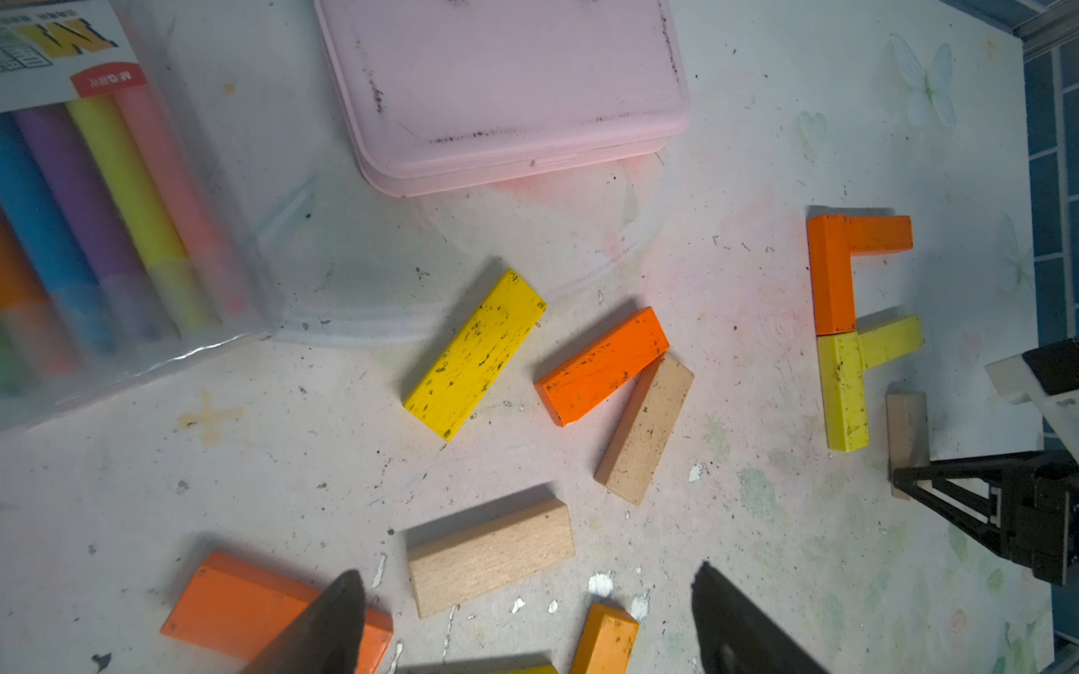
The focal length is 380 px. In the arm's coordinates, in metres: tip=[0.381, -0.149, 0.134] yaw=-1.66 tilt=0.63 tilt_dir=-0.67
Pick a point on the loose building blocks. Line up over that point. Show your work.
Loose building blocks: at (475, 353)
Spot straight below the gripper: (446, 469)
Gap right in the image ≈ 0.012 m
Gap up in the image ≈ 0.058 m
Image right, in the arm's axes = (cos(yaw), sin(yaw)) = (cos(-1.66), sin(-1.66)) = (-0.089, -0.996)
Image up, in the arm's axes = (-sin(yaw), cos(yaw)) = (0.996, -0.089)
Move = gap right · image right + gap up · image up = 0.012 · (-0.089, -0.996) + 0.058 · (0.996, -0.089) = (0.057, -0.017) m
Goal = tip + move = (0.381, -0.149) + (0.057, -0.017) = (0.438, -0.166) m
Length of the move = √(0.057² + (-0.017)²) = 0.059 m
Lined up already (within 0.02 m)? 0.059 ≥ 0.02, so no
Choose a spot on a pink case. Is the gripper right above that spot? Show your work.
Pink case: at (502, 87)
Spot straight below the gripper: (446, 469)
Gap right in the image ≈ 0.020 m
Gap up in the image ≈ 0.181 m
Image right, in the arm's axes = (cos(yaw), sin(yaw)) = (cos(-1.66), sin(-1.66)) = (-0.089, -0.996)
Image up, in the arm's axes = (-sin(yaw), cos(yaw)) = (0.996, -0.089)
Move = gap right · image right + gap up · image up = 0.020 · (-0.089, -0.996) + 0.181 · (0.996, -0.089) = (0.178, -0.036) m
Goal = tip + move = (0.381, -0.149) + (0.178, -0.036) = (0.559, -0.185) m
Length of the move = √(0.178² + (-0.036)²) = 0.182 m
Lined up (within 0.02 m)? 0.182 ≥ 0.02, so no
